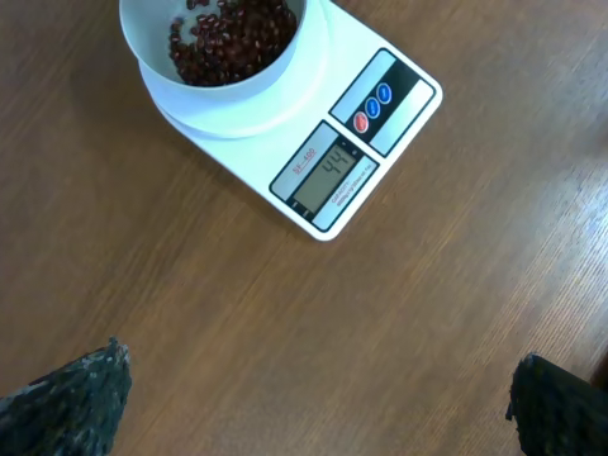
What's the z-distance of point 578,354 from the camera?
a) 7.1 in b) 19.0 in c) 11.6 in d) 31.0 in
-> c)
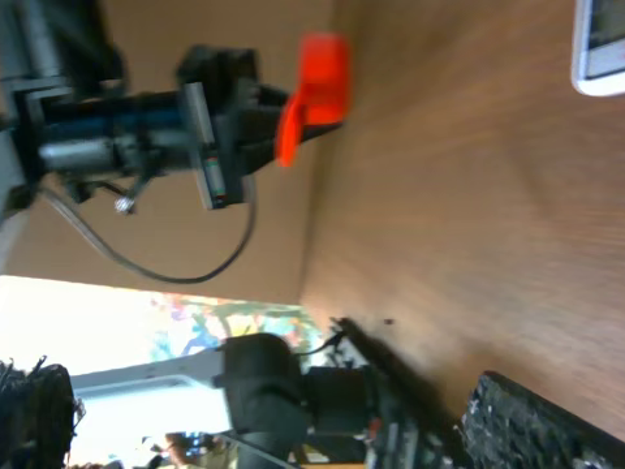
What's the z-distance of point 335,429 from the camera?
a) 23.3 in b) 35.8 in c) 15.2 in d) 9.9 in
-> c)
